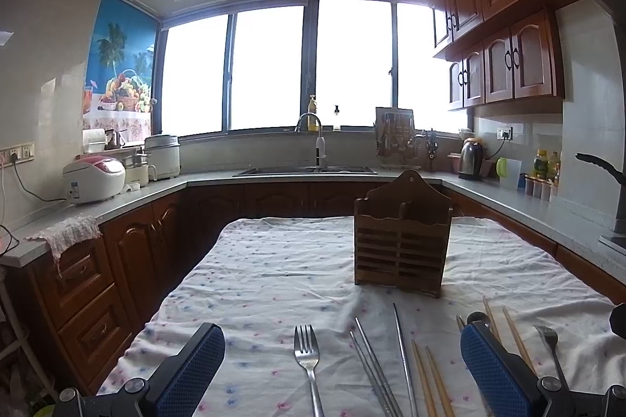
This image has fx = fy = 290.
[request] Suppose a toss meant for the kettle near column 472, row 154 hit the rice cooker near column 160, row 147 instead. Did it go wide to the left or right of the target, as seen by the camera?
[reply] left
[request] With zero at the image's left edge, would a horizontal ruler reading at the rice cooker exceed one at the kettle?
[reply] no
